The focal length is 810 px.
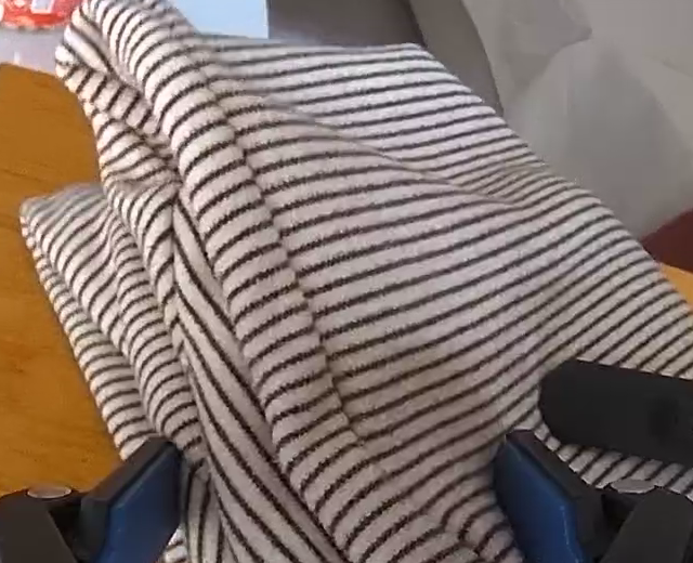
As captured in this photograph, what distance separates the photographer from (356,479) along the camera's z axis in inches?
4.91

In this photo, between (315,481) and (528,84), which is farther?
(528,84)

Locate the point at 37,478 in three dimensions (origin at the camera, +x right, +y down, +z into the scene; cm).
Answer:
(-7.0, 4.5, 17.3)

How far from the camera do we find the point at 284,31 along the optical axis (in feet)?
5.192

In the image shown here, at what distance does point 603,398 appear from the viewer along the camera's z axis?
6.32 inches

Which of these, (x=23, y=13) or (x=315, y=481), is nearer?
(x=315, y=481)

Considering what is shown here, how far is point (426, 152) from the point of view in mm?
191

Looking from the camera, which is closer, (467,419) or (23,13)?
(467,419)

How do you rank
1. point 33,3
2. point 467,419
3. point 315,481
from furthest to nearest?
1. point 33,3
2. point 467,419
3. point 315,481

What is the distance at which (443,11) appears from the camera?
1572 millimetres

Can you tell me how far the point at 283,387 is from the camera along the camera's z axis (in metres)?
0.128

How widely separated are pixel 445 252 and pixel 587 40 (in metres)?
0.970

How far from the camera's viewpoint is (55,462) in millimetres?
178

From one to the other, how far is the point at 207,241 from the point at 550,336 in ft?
0.249

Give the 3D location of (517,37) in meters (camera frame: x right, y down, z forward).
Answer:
(0.265, -0.376, 1.200)

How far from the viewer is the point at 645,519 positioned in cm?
9.2

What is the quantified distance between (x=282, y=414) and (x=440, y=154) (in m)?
0.092

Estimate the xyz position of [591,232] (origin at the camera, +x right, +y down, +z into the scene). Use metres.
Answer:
(0.061, -0.012, 0.196)

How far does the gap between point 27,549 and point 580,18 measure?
113.0 cm

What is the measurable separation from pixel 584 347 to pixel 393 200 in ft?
0.175

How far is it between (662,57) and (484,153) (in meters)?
0.918

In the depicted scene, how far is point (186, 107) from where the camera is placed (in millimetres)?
150

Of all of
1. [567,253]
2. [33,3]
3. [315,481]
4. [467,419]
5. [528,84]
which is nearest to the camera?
[315,481]
